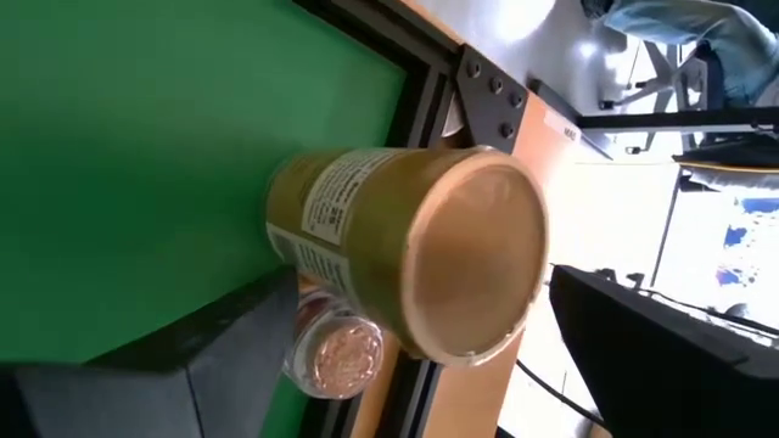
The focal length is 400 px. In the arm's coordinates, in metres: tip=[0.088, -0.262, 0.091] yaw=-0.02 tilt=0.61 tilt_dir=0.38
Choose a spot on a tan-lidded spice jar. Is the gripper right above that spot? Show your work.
Tan-lidded spice jar: pixel (469, 262)
Where the gripper would land: (426, 285)
Offset right in the image ≈ 0.004 m
Offset up in the image ≈ 0.008 m
Image right, in the arm's axes = (cos(yaw), sin(yaw)) = (cos(-0.02), sin(-0.02)) = (1.000, -0.020)
Image up, in the arm's axes = (-sin(yaw), cos(yaw)) = (0.020, 1.000)
Move = offset right × image right + offset up × image up = 0.004 × (1.000, -0.020) + 0.008 × (0.020, 1.000) = (0.004, 0.008) m
New position = tip + move = (0.088, -0.262) + (0.004, 0.008) = (0.092, -0.254) m
Length of the move = √(0.004² + 0.008²) = 0.009 m
Lined up (within 0.02 m)? 0.009 < 0.02, so yes
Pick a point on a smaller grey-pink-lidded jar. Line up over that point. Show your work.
Smaller grey-pink-lidded jar: pixel (345, 355)
Where the gripper would land: (426, 285)
Offset right in the image ≈ -0.005 m
Offset up in the image ≈ -0.037 m
Image right, in the arm's axes = (cos(yaw), sin(yaw)) = (cos(-0.02), sin(-0.02)) = (1.000, -0.020)
Image up, in the arm's axes = (-sin(yaw), cos(yaw)) = (0.020, 1.000)
Move = offset right × image right + offset up × image up = -0.005 × (1.000, -0.020) + (-0.037) × (0.020, 1.000) = (-0.006, -0.037) m
New position = tip + move = (0.088, -0.262) + (-0.006, -0.037) = (0.082, -0.299) m
Length of the move = √((-0.006)² + (-0.037)²) = 0.037 m
Already lined up (within 0.02 m)? 0.037 ≥ 0.02, so no
